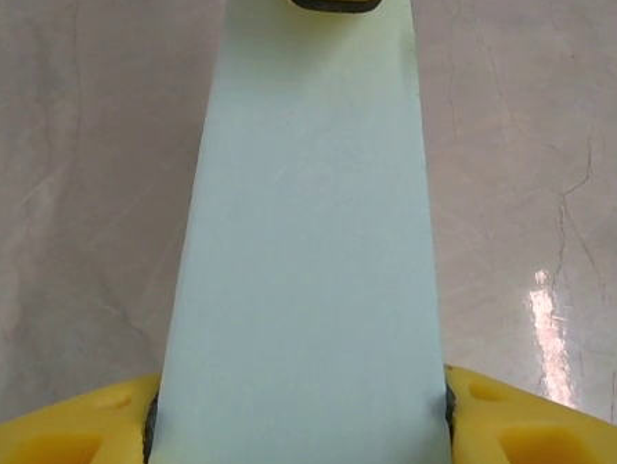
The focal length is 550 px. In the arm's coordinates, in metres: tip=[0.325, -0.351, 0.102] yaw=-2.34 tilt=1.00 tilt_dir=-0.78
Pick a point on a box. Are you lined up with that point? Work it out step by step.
Box: at (305, 251)
Where the gripper would land if lowered straight down: (294, 402)
Gap right in the image ≈ 0.001 m
Gap up in the image ≈ 0.019 m
Image right, in the arm's axes = (cos(yaw), sin(yaw)) = (cos(-2.34), sin(-2.34)) = (-0.696, -0.718)
Image up, in the arm's axes = (-sin(yaw), cos(yaw)) = (0.718, -0.696)
Move = gap right * image right + gap up * image up = 0.001 * (-0.696, -0.718) + 0.019 * (0.718, -0.696) = (0.013, -0.014) m
Goal = tip + move = (0.325, -0.351) + (0.013, -0.014) = (0.338, -0.365) m
Length of the move = sqrt(0.013^2 + (-0.014)^2) = 0.019 m
Lined up (within 0.02 m)? 0.019 < 0.02, so yes
